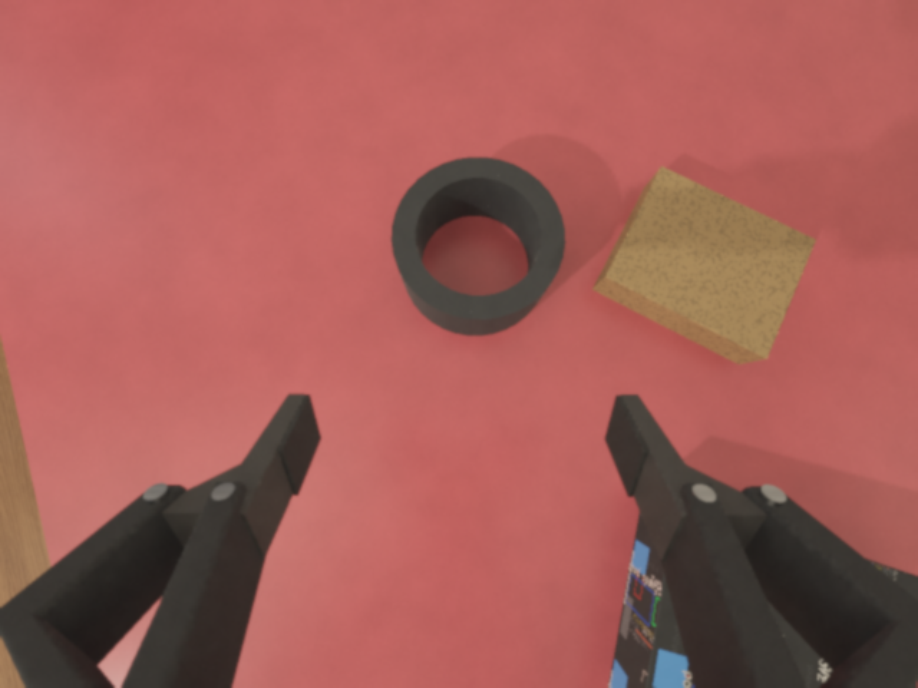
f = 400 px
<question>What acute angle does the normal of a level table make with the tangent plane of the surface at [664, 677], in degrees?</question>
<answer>90 deg</answer>
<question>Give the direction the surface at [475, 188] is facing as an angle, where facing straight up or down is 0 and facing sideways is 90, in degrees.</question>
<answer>90 deg</answer>
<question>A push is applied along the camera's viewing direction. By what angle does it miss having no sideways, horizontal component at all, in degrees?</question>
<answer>11 deg</answer>
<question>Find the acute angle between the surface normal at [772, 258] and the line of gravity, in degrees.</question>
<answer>0 deg</answer>
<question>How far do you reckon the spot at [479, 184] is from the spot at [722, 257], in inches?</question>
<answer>6.5 in</answer>
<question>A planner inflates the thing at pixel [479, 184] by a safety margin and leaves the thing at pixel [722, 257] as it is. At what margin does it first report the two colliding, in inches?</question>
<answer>1.3 in</answer>
